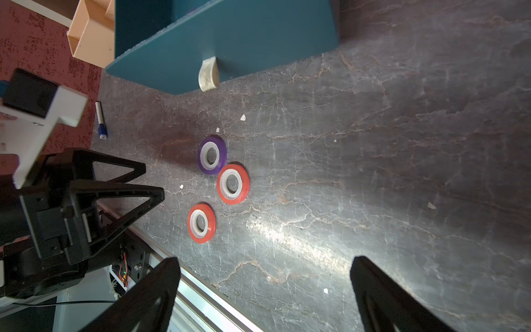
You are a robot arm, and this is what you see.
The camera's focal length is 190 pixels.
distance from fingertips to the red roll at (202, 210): 21 cm.
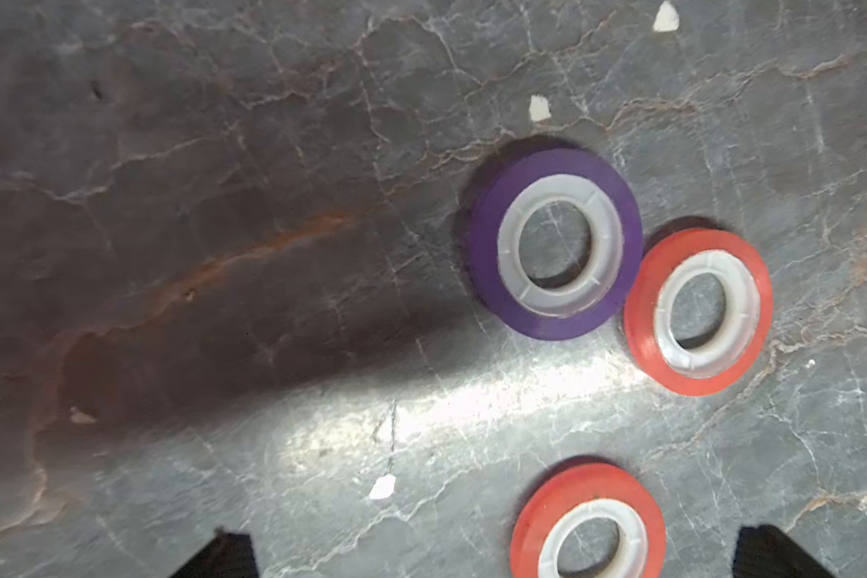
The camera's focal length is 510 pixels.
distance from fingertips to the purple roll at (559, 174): 9 cm.
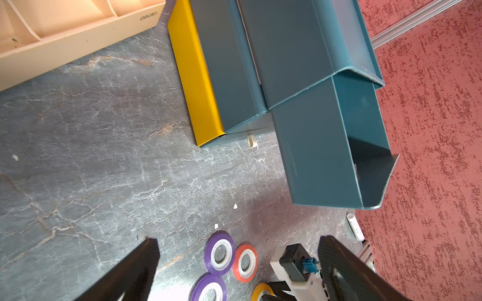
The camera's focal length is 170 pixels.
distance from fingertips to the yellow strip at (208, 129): 17 cm.
